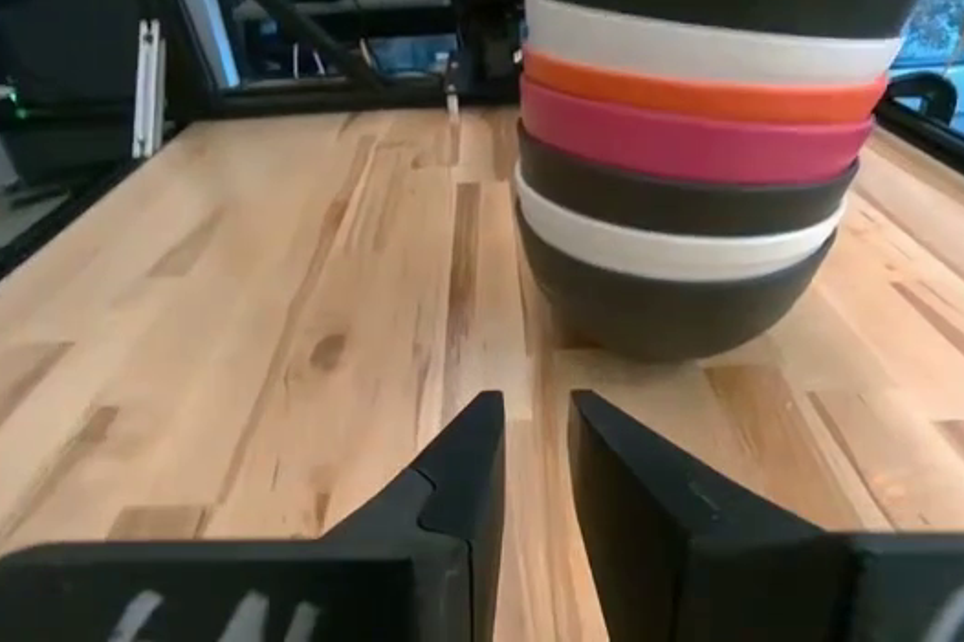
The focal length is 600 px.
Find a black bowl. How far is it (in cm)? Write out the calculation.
Position in the image: (627, 199)
Edge pixels: (522, 170), (840, 205)
Span in the image = sqrt((840 - 522)^2 + (205 - 170)^2) = 320 px
True span ≈ 12.9 cm
Depth = focal length * true span / span in the image = 600 * 12.9 / 320 = 24.2 cm
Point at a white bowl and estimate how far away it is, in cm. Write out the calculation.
Position in the image: (624, 43)
Edge pixels: (528, 25), (886, 71)
Span in the image = sqrt((886 - 528)^2 + (71 - 25)^2) = 361 px
True span ≈ 12.7 cm
Depth = focal length * true span / span in the image = 600 * 12.7 / 361 = 21.1 cm
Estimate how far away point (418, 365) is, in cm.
31.4
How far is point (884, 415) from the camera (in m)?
0.270
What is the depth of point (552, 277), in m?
0.275
